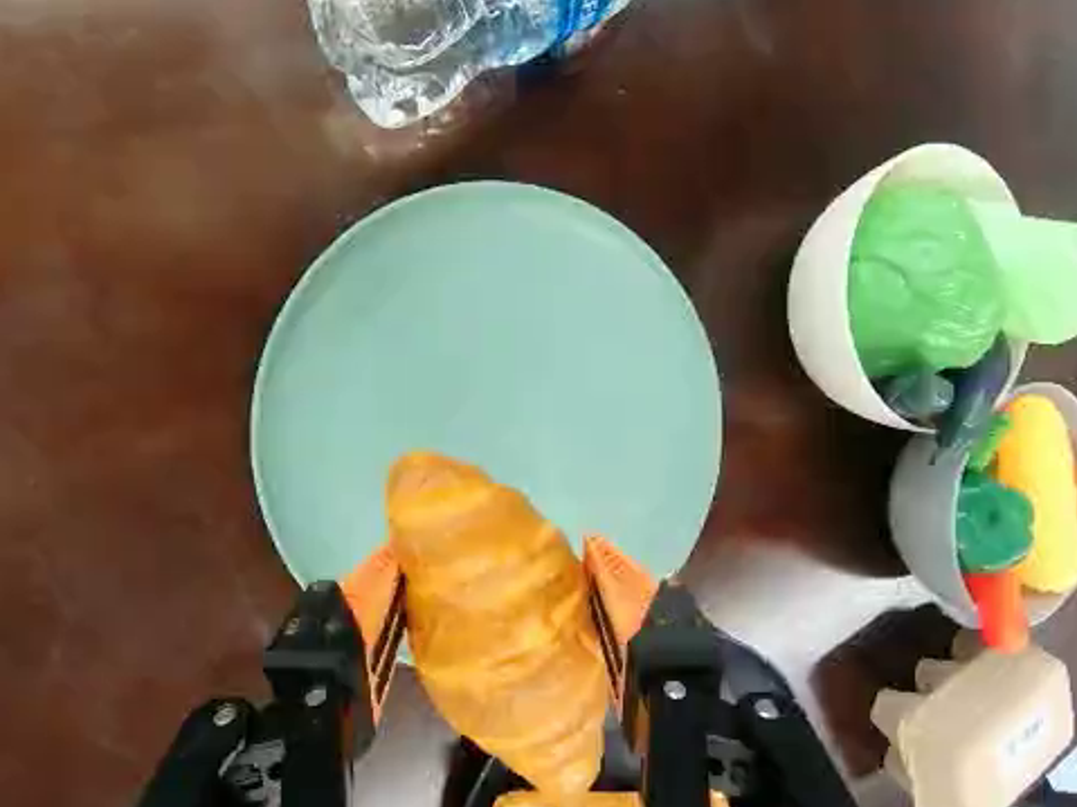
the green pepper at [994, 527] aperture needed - 4.5 cm
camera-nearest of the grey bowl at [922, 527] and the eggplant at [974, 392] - The eggplant
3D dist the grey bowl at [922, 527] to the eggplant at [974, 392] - 9.4 cm
